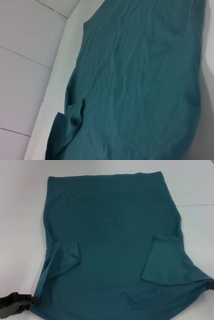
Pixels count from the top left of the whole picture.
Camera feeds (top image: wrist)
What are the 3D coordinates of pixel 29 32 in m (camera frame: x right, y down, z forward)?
(-0.451, -0.280, 1.164)

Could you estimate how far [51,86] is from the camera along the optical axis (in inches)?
39.89

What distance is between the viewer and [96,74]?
604mm

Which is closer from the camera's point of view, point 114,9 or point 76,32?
point 114,9

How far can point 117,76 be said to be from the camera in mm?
499

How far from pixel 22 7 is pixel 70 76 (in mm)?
663

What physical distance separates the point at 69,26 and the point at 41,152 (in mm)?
763

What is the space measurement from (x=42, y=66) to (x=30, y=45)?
0.132 metres

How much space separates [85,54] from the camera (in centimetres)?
75.4

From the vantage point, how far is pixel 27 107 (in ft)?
3.373

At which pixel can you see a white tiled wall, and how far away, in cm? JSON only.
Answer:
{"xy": [26, 40], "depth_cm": 113.7}

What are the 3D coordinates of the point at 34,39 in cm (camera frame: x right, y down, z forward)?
(-42.7, -24.0, 117.0)

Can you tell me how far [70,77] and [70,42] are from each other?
318mm

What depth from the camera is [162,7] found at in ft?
1.442

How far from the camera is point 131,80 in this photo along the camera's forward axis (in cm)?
44.8

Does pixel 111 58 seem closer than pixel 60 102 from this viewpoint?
Yes

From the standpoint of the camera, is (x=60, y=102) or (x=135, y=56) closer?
(x=135, y=56)

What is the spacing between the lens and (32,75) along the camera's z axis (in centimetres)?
109.5
